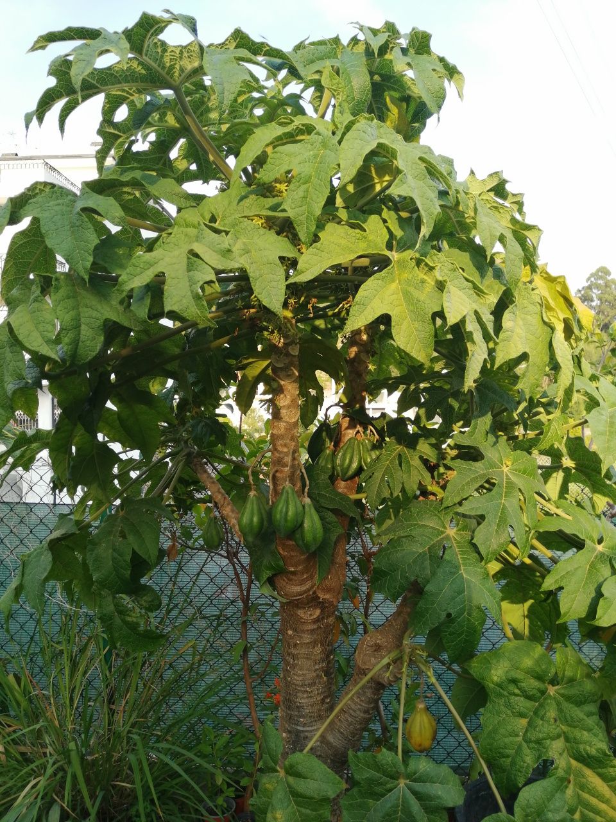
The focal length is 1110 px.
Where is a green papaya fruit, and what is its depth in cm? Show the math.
Location: (287, 511)
Endpoints: (284, 536), (289, 484)
Size in pixels = sqrt((289 - 284)**2 + (536 - 484)**2) = 52 px
Physical size ~ 9.6 cm
Distance from the camera = focal length * physical size / size in pixels = 1110 * 9.6 / 52 = 204.9 cm
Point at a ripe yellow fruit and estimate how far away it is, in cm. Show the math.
Location: (421, 728)
Endpoints: (421, 699), (421, 753)
Size in pixels = 753 - 699 = 54 px
Physical size ~ 11.0 cm
Distance from the camera = focal length * physical size / size in pixels = 1110 * 11.0 / 54 = 226.1 cm
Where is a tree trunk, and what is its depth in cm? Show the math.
Location: (323, 596)
Endpoints: (290, 327), (339, 771)
Size in pixels = sqrt((339 - 290)**2 + (771 - 327)**2) = 447 px
Physical size ~ 90.3 cm
Distance from the camera = focal length * physical size / size in pixels = 1110 * 90.3 / 447 = 224.2 cm
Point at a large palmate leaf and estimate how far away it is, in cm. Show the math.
Location: (437, 576)
Endpoints: (402, 512), (475, 647)
Size in pixels = sqrt((475 - 402)**2 + (647 - 512)**2) = 153 px
Physical size ~ 28.4 cm
Distance from the camera = focal length * physical size / size in pixels = 1110 * 28.4 / 153 = 206.0 cm
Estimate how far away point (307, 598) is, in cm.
221.8
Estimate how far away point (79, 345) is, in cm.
176.8
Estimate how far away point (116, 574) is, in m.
2.134
